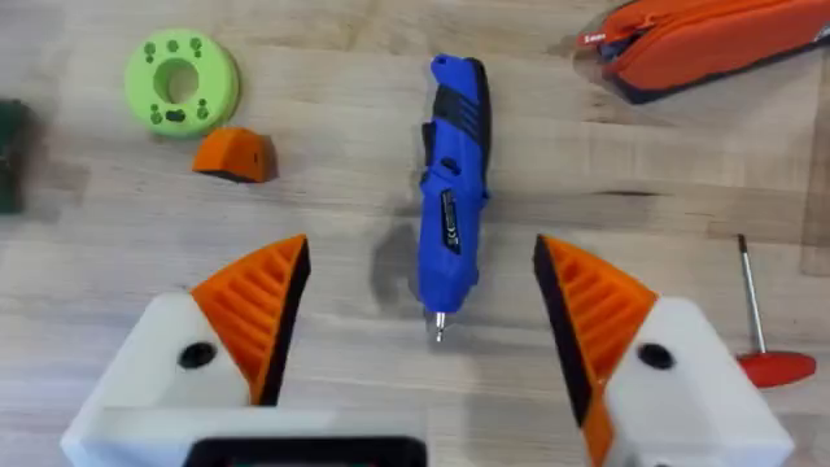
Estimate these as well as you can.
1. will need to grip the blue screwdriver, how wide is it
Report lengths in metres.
Best guess: 0.050 metres.
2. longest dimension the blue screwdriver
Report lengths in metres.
My estimate is 0.198 metres.
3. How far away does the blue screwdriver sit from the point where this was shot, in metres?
Around 0.365 metres.
